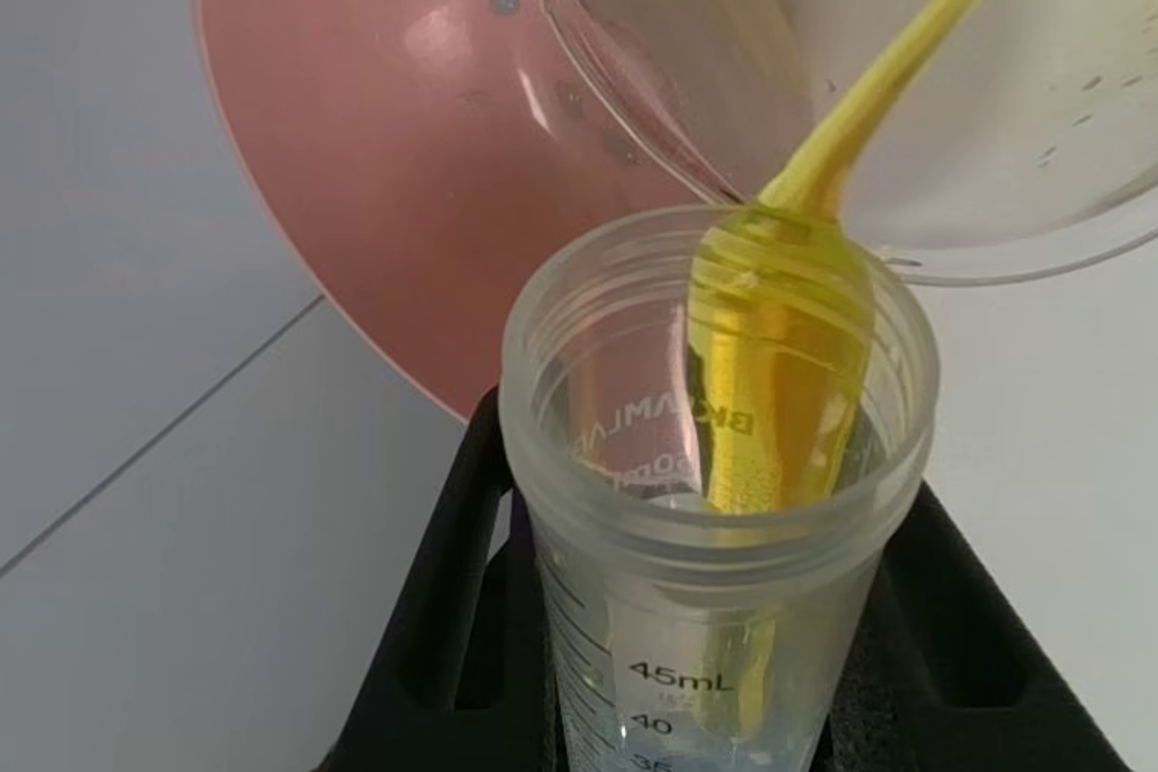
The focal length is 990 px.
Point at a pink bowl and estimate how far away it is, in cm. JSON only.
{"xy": [437, 150], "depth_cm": 27.0}
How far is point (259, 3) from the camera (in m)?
0.218
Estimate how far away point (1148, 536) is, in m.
0.263
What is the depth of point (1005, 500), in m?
0.287
